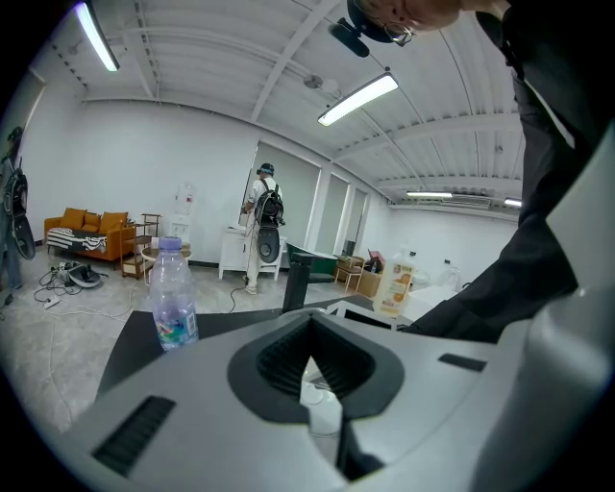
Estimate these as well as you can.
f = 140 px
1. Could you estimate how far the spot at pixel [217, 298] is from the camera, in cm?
148.5 centimetres
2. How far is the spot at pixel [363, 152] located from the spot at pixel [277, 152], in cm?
166.9 centimetres
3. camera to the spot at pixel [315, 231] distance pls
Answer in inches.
127.5 inches
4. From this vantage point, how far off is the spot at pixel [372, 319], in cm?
11.6 centimetres
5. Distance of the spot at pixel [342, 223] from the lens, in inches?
143.9 inches
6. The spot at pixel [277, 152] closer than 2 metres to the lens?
no
